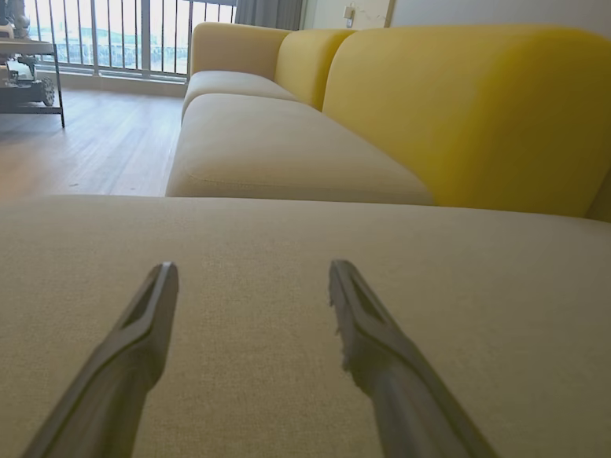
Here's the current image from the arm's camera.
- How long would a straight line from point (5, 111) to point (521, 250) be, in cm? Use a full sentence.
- As the crow flies, point (5, 111) to point (521, 250) is 285.8 centimeters.
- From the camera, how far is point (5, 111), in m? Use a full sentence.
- Looking through the camera, point (5, 111) is about 2.192 meters away.
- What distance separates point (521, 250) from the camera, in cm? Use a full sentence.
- The estimated depth of point (521, 250) from the camera is 51.0 centimeters.
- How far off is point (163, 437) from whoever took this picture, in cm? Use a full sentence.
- The estimated depth of point (163, 437) from the camera is 21.1 centimeters.
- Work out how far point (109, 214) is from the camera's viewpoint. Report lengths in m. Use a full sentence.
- Point (109, 214) sits 0.440 meters from the camera.
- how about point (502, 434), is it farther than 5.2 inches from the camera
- Yes
